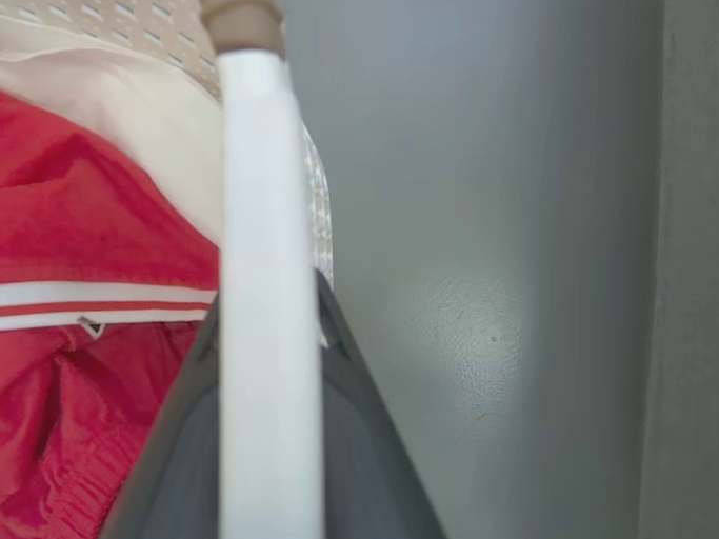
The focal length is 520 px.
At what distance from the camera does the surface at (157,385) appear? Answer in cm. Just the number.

15.9

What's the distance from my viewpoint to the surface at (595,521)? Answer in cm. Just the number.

33.9

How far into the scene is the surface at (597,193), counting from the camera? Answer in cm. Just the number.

35.9

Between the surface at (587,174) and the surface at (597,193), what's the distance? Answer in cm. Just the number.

1.4

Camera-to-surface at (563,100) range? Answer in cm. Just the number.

37.0

